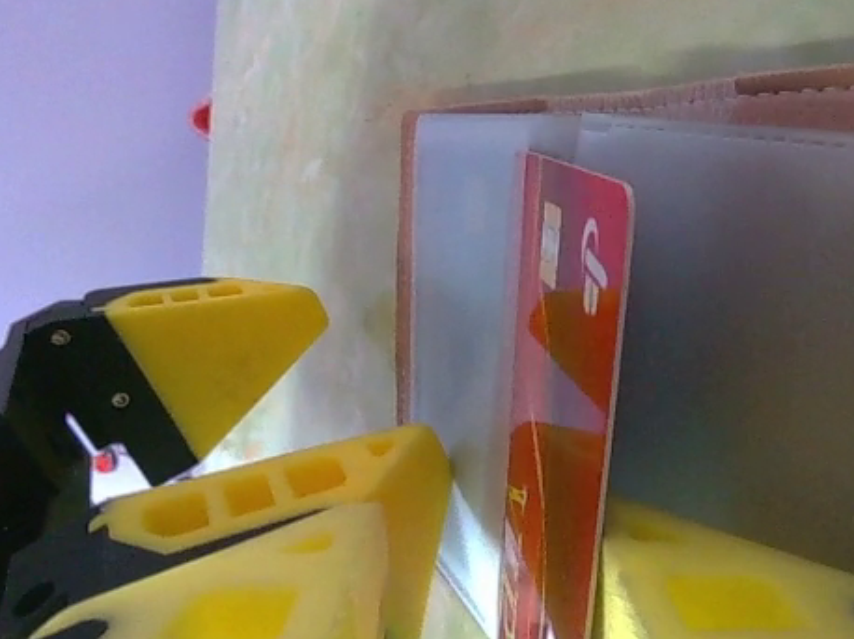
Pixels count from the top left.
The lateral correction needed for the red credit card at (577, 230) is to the right.
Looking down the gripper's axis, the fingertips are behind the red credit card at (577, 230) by 0.5 in.
